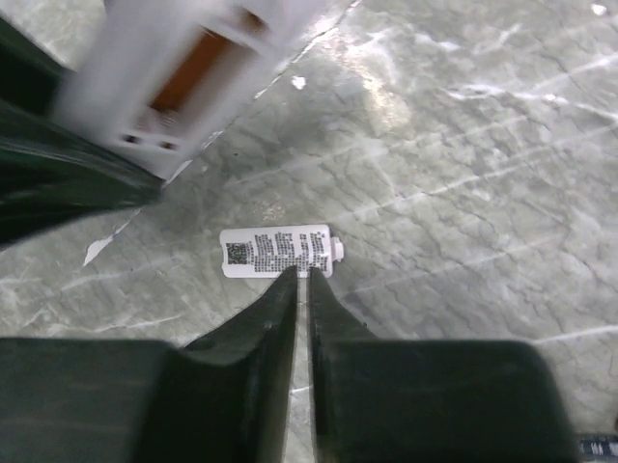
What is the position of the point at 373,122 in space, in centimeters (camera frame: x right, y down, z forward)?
(2.5, -4.7, 16.7)

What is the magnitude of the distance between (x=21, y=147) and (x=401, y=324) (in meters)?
0.153

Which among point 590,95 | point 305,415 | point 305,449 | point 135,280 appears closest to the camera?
point 305,415

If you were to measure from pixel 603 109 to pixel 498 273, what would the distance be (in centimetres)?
7.6

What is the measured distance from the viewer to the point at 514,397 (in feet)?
0.099

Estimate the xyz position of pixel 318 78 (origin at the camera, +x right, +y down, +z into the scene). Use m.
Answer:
(0.001, -0.068, 0.170)

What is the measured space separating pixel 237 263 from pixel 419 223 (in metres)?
0.089

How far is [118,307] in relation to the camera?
20.5 centimetres

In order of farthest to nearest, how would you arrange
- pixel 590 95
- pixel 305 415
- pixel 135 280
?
pixel 135 280 → pixel 590 95 → pixel 305 415

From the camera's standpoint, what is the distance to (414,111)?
16.3 cm

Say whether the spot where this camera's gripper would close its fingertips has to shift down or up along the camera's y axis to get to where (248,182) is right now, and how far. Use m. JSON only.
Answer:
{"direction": "up", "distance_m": 0.041}

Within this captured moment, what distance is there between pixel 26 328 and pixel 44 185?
0.153 meters

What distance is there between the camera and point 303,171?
176 mm

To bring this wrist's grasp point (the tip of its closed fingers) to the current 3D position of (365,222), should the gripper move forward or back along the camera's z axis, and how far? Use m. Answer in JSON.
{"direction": "forward", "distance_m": 0.023}

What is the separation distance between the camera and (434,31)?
158 millimetres

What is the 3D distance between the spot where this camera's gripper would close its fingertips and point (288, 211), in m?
0.041

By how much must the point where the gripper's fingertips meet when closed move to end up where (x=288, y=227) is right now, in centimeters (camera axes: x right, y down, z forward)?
(-0.8, -2.0, 3.0)

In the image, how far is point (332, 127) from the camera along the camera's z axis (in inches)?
6.74

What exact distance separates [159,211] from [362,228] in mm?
104

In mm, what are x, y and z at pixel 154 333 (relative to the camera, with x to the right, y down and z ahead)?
(-86, 55, 202)

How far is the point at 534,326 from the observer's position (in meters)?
0.161

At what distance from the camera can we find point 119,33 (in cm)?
9.6

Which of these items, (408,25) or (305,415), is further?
(408,25)

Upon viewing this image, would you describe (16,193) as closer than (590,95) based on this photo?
Yes

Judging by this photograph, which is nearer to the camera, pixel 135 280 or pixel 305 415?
pixel 305 415

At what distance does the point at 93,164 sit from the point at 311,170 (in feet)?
0.291

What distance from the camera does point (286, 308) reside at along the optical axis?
0.329 ft
